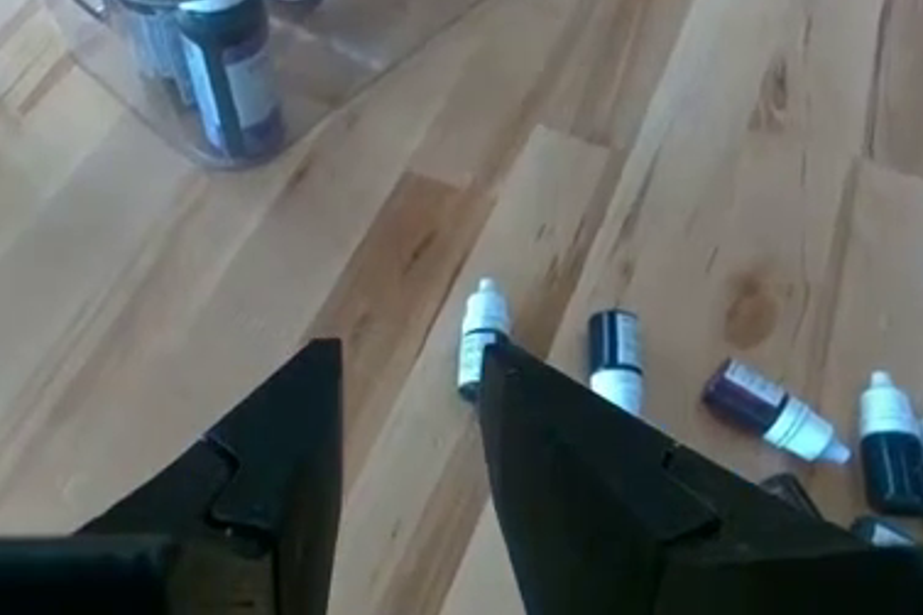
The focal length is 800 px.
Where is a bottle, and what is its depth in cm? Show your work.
Position in the image: (747, 398)
Endpoints: (708, 380), (850, 451)
Size in pixels = sqrt((850 - 708)^2 + (451 - 380)^2) = 159 px
Actual size: about 5.3 cm
Distance from the camera = focal length * actual size / size in pixels = 800 * 5.3 / 159 = 26.7 cm
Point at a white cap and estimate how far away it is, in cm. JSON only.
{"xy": [882, 400], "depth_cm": 27.6}
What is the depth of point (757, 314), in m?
0.313
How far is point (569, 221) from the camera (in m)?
0.342
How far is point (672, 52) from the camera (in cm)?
39.7
